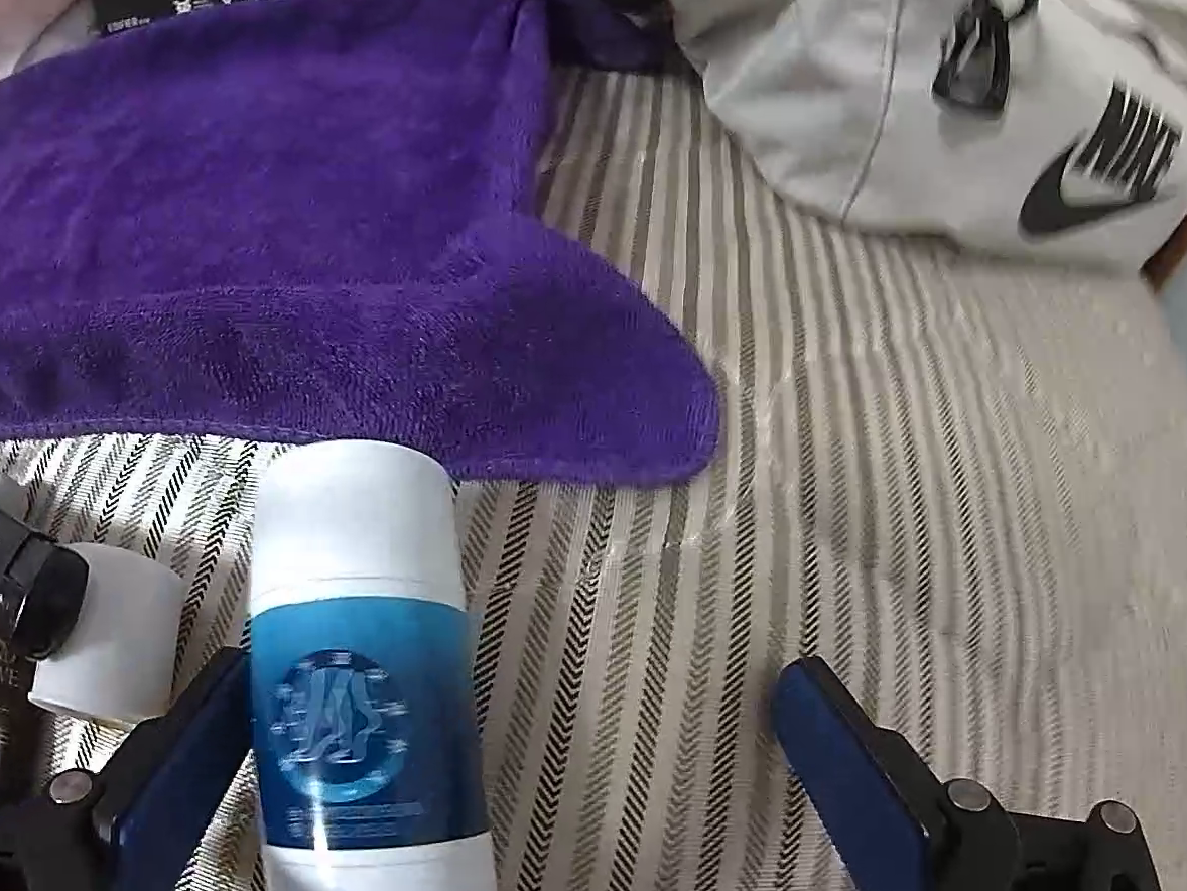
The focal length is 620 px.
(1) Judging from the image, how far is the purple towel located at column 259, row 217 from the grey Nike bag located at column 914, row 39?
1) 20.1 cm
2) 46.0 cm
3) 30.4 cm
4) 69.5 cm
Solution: 1
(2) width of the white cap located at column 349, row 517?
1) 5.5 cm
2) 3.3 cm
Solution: 2
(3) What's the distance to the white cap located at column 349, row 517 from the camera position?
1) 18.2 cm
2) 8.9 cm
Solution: 2
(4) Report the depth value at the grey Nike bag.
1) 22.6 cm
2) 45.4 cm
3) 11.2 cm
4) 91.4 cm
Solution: 3
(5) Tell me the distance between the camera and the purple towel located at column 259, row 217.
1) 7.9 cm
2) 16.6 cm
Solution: 2
